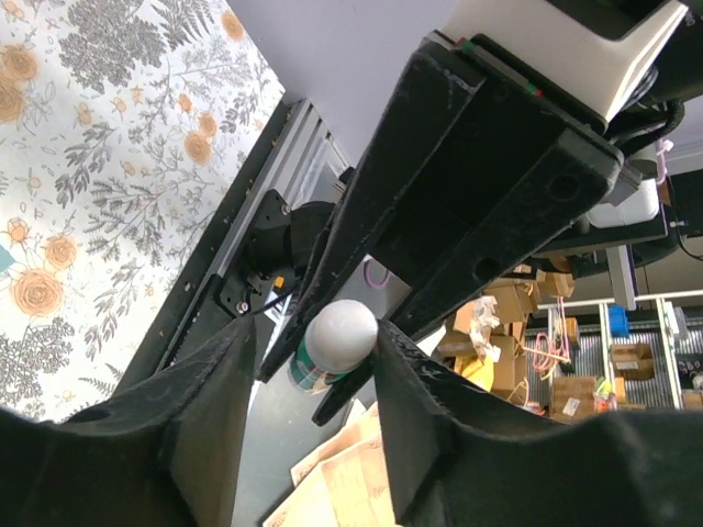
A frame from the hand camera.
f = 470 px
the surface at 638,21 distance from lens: 12.8 centimetres
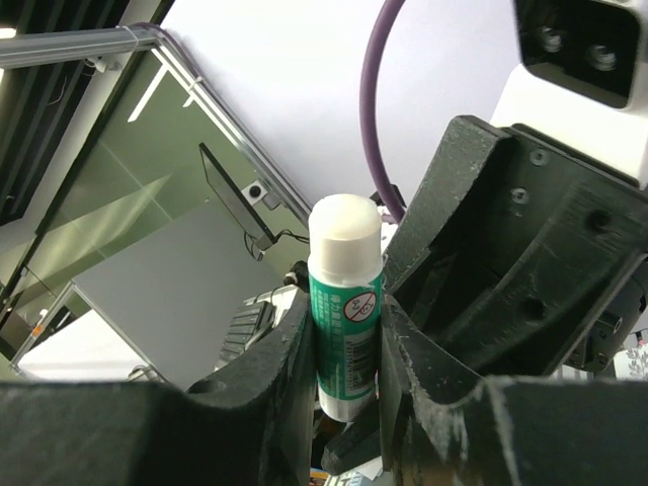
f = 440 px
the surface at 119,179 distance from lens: 360.9 centimetres
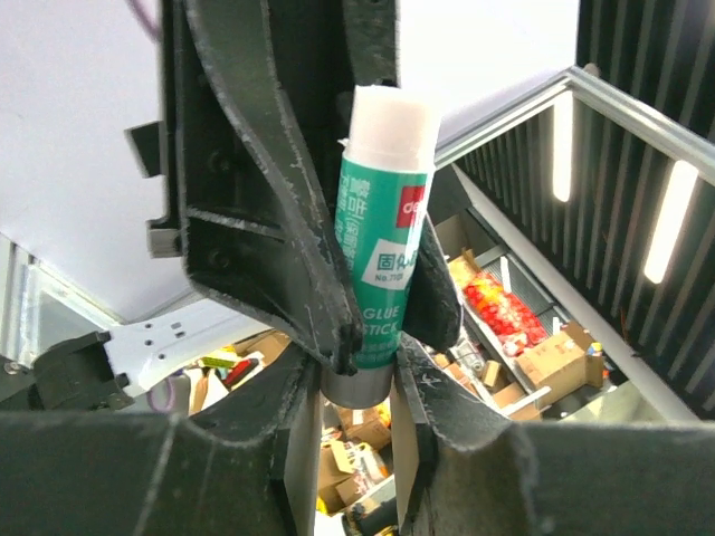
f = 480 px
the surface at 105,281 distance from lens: 79.3 centimetres
